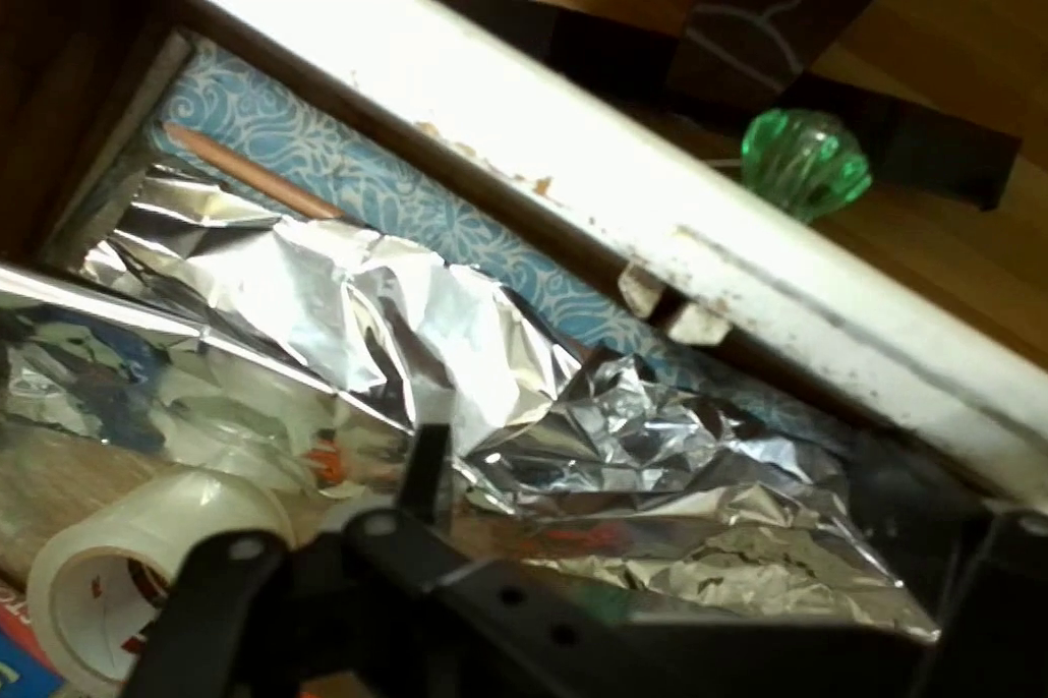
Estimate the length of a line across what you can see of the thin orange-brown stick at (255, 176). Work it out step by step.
True size ~ 6.4 cm
Endpoints: (162, 125), (332, 218)
Apparent size = sqrt((332 - 162)**2 + (218 - 125)**2) = 194 px
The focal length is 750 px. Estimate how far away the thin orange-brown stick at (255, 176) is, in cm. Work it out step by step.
Depth = focal length * true size / apparent size = 750 * 6.4 / 194 = 24.7 cm
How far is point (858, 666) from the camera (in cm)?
8.8
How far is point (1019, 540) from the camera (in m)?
0.11
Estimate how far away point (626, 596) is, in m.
0.23
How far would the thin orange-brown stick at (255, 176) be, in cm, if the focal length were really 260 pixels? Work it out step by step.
Depth = focal length * true size / apparent size = 260 * 6.4 / 194 = 8.6 cm
